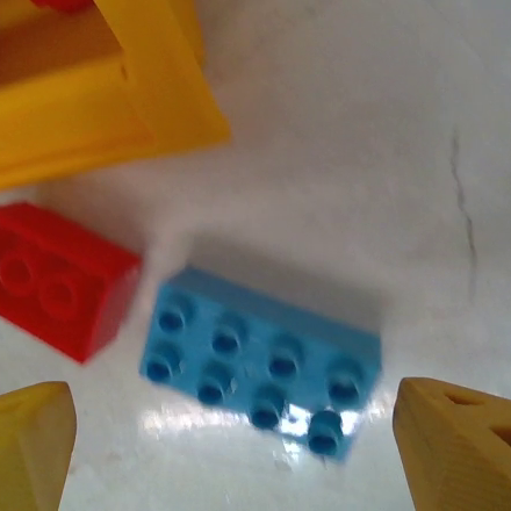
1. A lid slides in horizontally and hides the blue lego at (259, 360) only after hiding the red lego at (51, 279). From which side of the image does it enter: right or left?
left
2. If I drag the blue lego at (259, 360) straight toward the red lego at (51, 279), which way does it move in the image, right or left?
left
